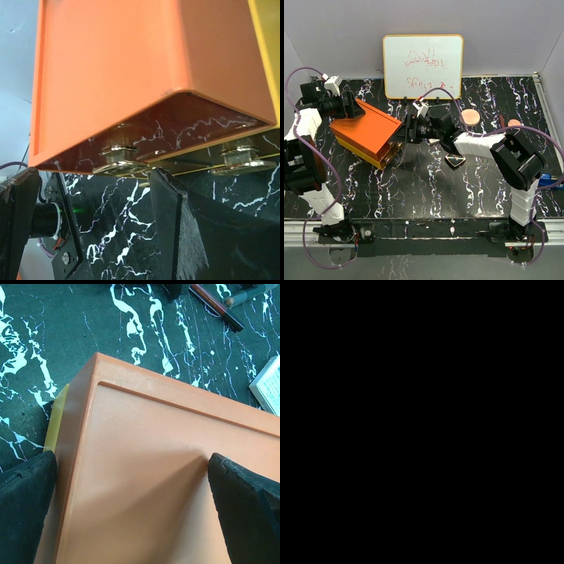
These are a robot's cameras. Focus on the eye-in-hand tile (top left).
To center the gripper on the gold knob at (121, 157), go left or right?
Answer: right
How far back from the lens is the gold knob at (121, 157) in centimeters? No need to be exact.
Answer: 15 centimeters
